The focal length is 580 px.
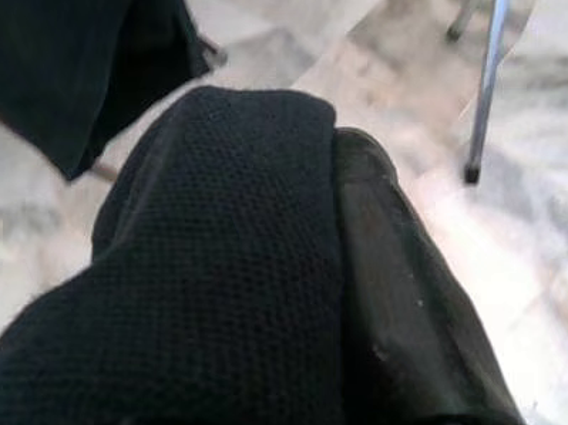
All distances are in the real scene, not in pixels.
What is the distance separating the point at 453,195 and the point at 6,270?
75.0cm

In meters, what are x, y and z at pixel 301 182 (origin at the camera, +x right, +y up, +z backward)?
(0.002, 0.003, -0.067)

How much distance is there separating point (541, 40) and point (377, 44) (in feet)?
1.088

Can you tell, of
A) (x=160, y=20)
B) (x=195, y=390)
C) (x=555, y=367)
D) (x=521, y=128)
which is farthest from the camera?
(x=521, y=128)

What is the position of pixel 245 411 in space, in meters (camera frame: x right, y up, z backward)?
(-0.004, -0.023, -0.065)

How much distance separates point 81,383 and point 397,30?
1.261 metres

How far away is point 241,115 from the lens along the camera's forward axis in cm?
7.2

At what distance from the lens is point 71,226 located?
96.8cm

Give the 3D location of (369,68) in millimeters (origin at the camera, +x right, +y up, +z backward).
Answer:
(171, 288, -1164)

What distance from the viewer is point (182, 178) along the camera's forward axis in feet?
0.208

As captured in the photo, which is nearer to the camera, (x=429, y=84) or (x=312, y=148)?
(x=312, y=148)

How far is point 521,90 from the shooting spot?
43.77 inches

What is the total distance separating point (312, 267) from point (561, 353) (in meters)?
0.874

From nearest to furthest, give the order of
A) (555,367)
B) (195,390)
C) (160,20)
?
1. (195,390)
2. (160,20)
3. (555,367)

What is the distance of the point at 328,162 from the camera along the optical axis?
0.075m

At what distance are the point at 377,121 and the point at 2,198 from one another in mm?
693

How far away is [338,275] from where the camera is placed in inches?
2.53

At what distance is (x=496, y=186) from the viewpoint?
38.74 inches

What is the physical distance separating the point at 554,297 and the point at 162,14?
29.45 inches

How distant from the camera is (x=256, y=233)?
0.060 m

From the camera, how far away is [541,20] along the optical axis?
1.225m

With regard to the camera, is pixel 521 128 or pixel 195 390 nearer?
pixel 195 390
